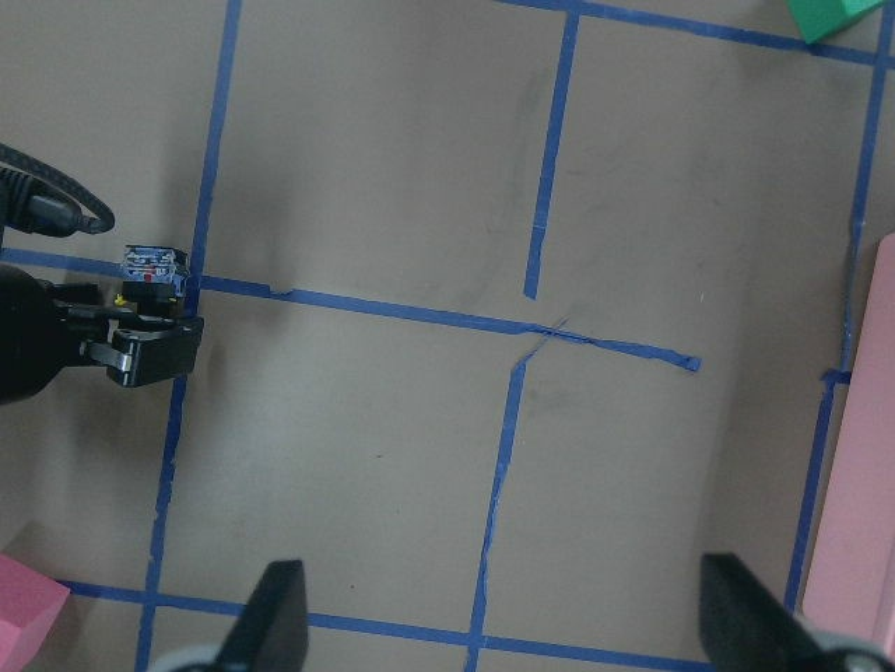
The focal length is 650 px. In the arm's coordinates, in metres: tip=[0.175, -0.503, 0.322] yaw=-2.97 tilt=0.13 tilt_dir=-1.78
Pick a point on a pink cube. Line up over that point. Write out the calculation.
Pink cube: pixel (32, 601)
Where the gripper would land: (450, 424)
Offset right in the image ≈ -0.290 m
Offset up in the image ≈ -0.112 m
Image right, in the arm's axes = (cos(yaw), sin(yaw)) = (cos(-2.97), sin(-2.97)) = (-0.985, -0.171)
Image up, in the arm's axes = (-sin(yaw), cos(yaw)) = (0.171, -0.985)
Move = offset right × image right + offset up × image up = -0.290 × (-0.985, -0.171) + (-0.112) × (0.171, -0.985) = (0.266, 0.160) m
Target = tip + move = (0.175, -0.503) + (0.266, 0.160) = (0.441, -0.343) m
Length of the move = √(0.266² + 0.160²) = 0.310 m
Lined up before the move (within 0.02 m)? 0.310 ≥ 0.02, so no
